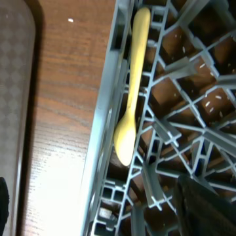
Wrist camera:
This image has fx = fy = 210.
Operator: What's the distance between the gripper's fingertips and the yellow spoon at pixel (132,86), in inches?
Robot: 5.8
